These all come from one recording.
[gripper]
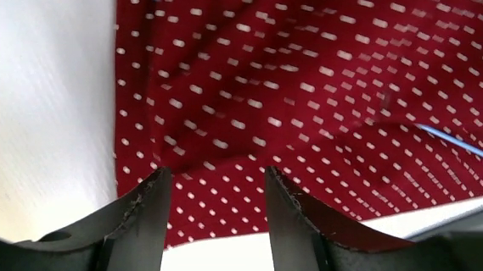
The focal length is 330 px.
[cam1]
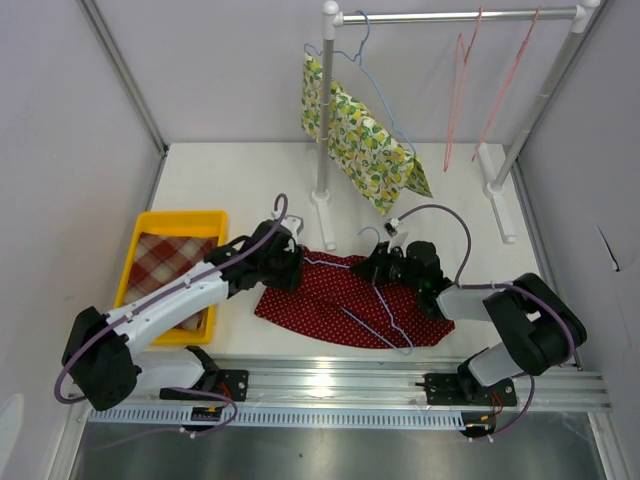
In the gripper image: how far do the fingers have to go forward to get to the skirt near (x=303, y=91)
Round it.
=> 6cm
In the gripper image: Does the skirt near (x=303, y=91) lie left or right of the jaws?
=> Right
